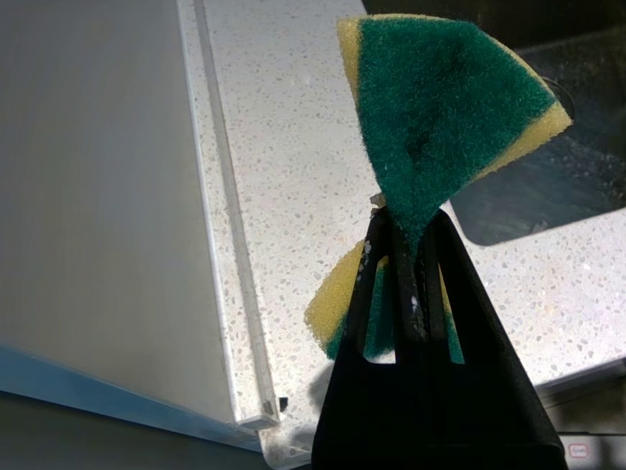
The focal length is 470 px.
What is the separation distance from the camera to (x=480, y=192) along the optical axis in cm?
61.4

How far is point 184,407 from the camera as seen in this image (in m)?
0.191

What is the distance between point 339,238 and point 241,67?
20.2 centimetres

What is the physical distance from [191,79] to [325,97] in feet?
0.377

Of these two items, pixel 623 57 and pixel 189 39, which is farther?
pixel 623 57

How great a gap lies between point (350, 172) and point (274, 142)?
0.232ft

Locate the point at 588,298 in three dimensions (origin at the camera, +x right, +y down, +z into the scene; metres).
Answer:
(0.187, 0.043, 0.294)

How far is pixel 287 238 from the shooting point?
13.97 inches

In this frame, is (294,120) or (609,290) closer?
(609,290)

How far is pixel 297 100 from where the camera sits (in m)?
0.420

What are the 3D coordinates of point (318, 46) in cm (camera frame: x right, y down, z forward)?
(0.7, -18.2, 45.2)

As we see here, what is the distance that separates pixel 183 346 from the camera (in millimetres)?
210

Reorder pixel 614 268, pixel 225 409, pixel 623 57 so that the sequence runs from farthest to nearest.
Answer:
pixel 623 57, pixel 614 268, pixel 225 409

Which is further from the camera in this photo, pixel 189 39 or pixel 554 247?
pixel 189 39

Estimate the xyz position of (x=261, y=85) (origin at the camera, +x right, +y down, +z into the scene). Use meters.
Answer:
(-0.045, -0.135, 0.430)

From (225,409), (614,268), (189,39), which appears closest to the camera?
(225,409)

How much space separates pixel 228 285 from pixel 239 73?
0.231 metres

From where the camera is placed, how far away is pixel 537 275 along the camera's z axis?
0.309 m

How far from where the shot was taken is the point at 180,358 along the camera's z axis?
0.667 ft

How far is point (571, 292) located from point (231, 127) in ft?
0.983

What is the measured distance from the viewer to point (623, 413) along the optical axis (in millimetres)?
884

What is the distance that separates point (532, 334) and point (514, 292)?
0.031 m

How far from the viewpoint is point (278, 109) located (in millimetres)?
415
